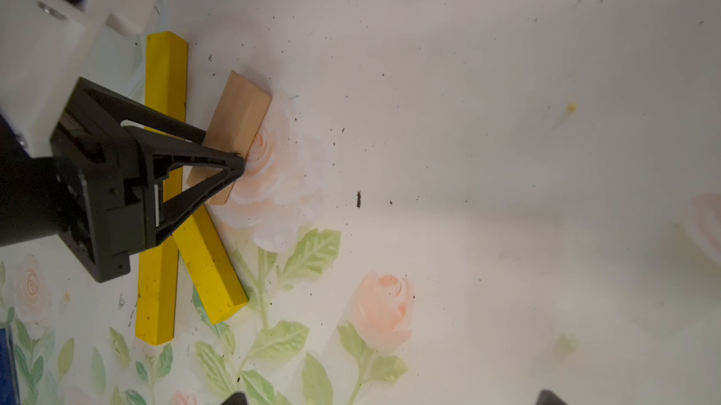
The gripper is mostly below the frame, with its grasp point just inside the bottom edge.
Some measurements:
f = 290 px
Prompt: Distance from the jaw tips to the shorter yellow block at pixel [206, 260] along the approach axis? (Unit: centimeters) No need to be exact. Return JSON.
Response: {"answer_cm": 13}

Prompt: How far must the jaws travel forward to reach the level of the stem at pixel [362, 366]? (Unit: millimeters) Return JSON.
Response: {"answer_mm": 79}

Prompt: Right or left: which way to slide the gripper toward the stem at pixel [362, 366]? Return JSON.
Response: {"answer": "left"}

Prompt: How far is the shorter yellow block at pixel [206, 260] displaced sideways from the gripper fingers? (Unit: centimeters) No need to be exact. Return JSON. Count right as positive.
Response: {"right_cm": -15}

